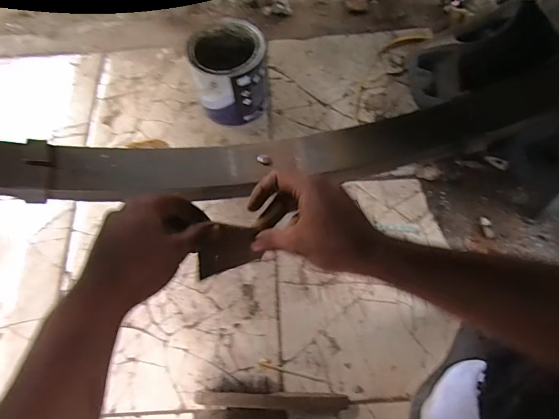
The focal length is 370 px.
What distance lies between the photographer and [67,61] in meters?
0.848

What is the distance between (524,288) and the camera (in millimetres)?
282

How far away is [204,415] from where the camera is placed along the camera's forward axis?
0.597 m

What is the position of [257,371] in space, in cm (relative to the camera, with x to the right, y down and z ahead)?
(-3.6, 26.4, 61.2)

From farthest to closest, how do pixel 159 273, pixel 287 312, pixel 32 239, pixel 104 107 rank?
pixel 104 107 → pixel 32 239 → pixel 287 312 → pixel 159 273

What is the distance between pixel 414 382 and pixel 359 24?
2.517 ft

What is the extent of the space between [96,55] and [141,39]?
111 mm

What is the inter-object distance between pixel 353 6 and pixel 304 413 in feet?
2.857

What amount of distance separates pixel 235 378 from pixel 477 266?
0.447 meters

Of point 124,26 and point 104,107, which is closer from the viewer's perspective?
point 104,107

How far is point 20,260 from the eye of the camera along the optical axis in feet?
2.359

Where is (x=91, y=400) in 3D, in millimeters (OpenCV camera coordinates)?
(-111, 113, 221)

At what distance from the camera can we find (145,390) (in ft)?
2.007

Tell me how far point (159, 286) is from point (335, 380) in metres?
0.424

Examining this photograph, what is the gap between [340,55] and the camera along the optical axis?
856 mm

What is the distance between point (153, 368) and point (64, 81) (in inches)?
25.15

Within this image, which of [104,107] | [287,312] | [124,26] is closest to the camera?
[287,312]

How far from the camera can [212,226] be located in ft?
1.168

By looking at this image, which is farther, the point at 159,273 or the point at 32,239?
the point at 32,239

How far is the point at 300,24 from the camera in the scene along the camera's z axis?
89.8 centimetres

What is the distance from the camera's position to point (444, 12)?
0.869 m

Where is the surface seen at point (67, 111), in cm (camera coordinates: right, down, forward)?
(-44.9, -20.7, 79.2)

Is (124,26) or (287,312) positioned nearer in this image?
(287,312)
